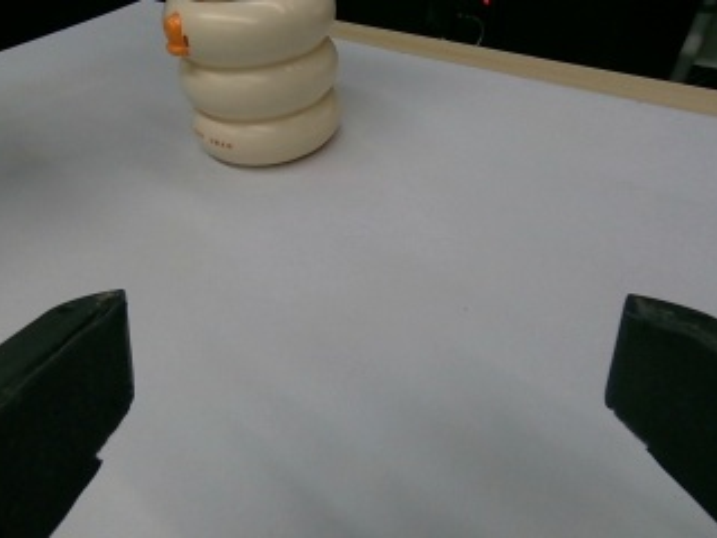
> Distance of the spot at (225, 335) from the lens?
Approximately 220 millimetres
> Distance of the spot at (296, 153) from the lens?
Approximately 312 millimetres
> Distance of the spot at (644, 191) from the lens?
Approximately 285 millimetres
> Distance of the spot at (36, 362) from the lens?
Approximately 62 millimetres
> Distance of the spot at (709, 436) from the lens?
Approximately 70 millimetres
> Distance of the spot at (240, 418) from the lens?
Approximately 190 millimetres
